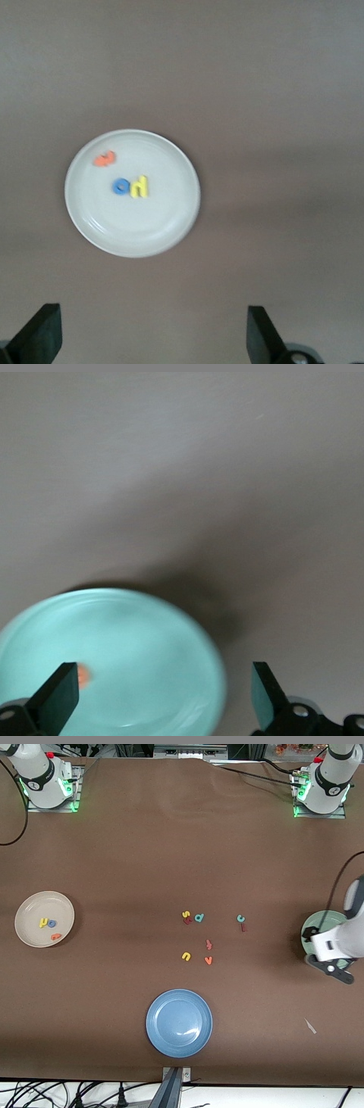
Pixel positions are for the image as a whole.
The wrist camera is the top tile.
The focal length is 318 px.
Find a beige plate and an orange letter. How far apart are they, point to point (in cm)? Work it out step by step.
Beige plate: pixel (160, 225), depth ≈ 51.1 cm
Orange letter: pixel (104, 158), depth ≈ 46.7 cm
Difference in the image plane ≈ 13.1 cm
Depth difference = 51.1 - 46.7 = 4.4 cm
Total distance = √(difference in the image plane² + depth difference²) = √(13.1² + 4.4²) = 13.8 cm
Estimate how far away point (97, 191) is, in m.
0.49
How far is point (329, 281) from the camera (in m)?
0.56
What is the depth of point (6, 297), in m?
0.54
